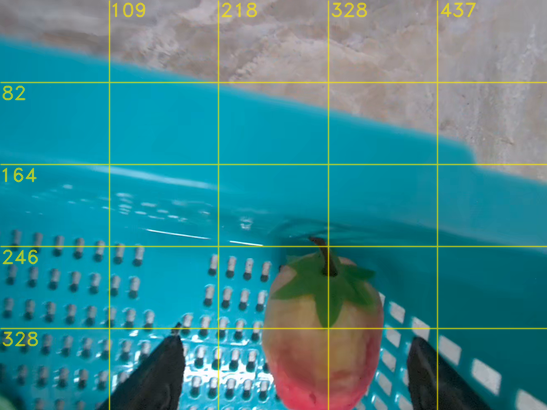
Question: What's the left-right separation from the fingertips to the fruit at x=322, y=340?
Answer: Right by 0.7 cm

